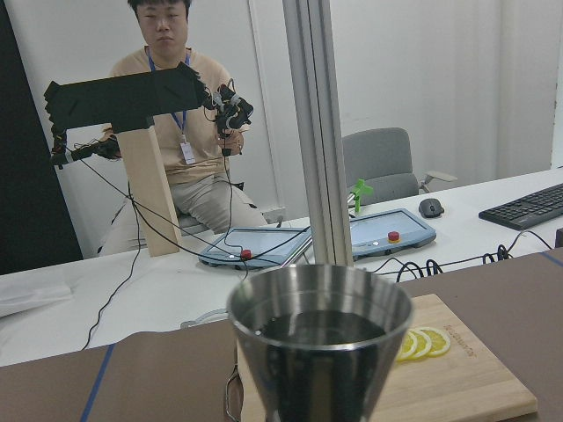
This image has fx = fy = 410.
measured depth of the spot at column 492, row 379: 43.3 cm
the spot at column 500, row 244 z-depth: 87.7 cm
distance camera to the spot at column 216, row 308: 88.3 cm
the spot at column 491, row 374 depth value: 43.8 cm
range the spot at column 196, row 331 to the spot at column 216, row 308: 24.6 cm
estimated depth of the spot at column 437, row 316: 53.6 cm
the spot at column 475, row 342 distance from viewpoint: 47.9 cm
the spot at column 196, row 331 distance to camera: 63.8 cm
